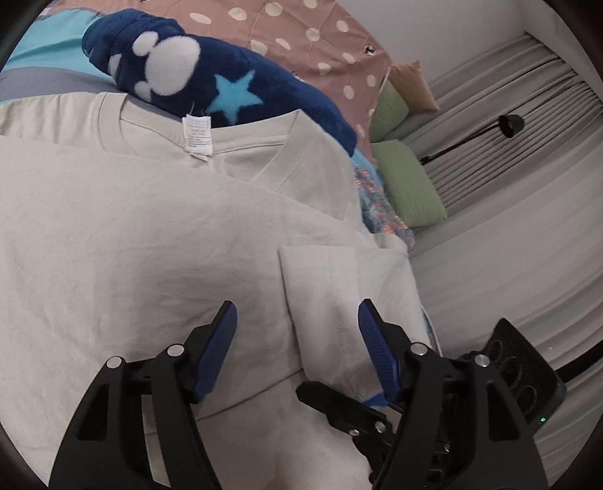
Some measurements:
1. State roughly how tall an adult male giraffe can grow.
An adult male giraffe can grow to about 5.5 metres tall.
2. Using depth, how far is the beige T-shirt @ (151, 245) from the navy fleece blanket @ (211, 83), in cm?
Taking depth into account, the beige T-shirt @ (151, 245) and the navy fleece blanket @ (211, 83) are 15.7 cm apart.
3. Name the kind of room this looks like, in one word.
Bedroom
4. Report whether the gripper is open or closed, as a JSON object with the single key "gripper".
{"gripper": "open"}
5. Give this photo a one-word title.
Laundry
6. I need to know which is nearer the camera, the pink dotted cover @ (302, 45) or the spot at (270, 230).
In the comparison between the pink dotted cover @ (302, 45) and the spot at (270, 230), the closer to the camera is the spot at (270, 230).
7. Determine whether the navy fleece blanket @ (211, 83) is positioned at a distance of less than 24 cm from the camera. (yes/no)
Yes
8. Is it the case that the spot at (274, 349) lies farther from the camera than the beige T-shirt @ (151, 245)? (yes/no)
Yes
